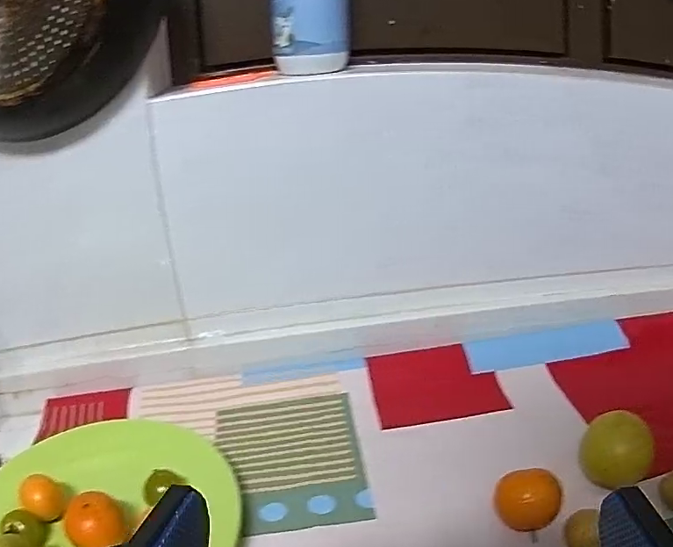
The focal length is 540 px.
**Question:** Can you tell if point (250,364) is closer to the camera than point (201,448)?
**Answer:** No.

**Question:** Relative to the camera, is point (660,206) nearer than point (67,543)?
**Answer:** No.

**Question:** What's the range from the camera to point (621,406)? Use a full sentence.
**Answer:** The depth of point (621,406) is 37.0 centimeters.

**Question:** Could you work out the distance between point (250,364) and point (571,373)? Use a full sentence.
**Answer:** The vector from point (250,364) to point (571,373) has a length of 27.3 centimeters.

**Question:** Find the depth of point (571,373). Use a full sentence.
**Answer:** Point (571,373) lies at roughly 41.7 centimeters from the camera.

